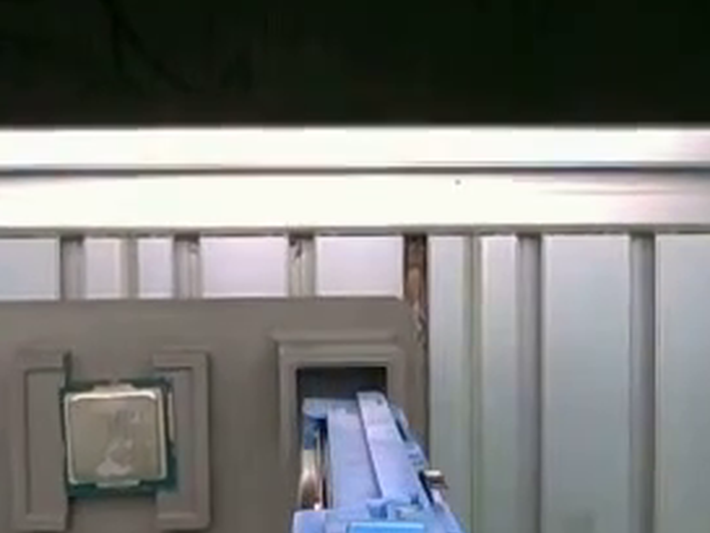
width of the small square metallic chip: 34 mm
